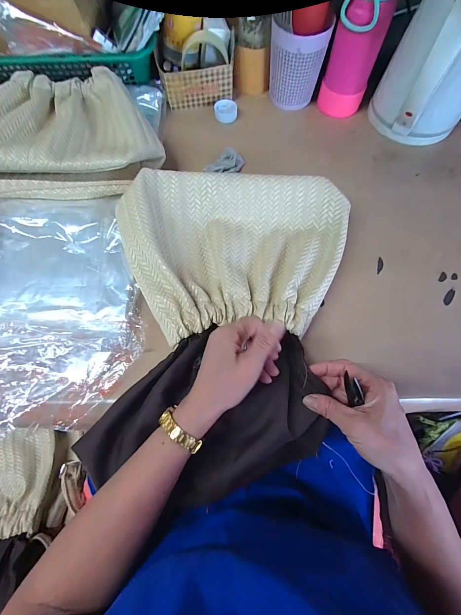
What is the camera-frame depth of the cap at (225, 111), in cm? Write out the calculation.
Edges: (225, 99), (225, 124)
Real size parallel to the image plane ≈ 4.7 cm
Size in the image = 124 - 99 = 25 px
Focal length ≈ 290 px
Depth = focal length * real size / size in the image = 290 * 4.7 / 25 = 54.5 cm
